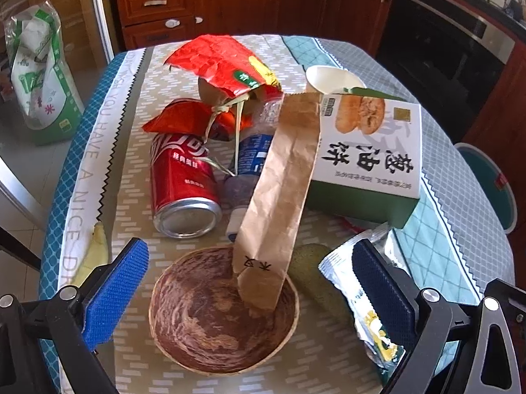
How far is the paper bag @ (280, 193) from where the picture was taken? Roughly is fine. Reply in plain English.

Measured from the camera, the paper bag @ (280, 193) is 18 centimeters away.

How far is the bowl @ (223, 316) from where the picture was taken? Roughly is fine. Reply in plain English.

Measured from the camera, the bowl @ (223, 316) is 17 centimeters away.

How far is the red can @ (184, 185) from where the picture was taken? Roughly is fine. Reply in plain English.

Measured from the camera, the red can @ (184, 185) is 18 centimeters away.

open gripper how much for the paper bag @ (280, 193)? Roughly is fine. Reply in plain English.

The real width of the paper bag @ (280, 193) is roughly 4 centimeters.

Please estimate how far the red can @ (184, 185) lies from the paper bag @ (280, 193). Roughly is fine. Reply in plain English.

The red can @ (184, 185) and the paper bag @ (280, 193) are 7 centimeters apart.

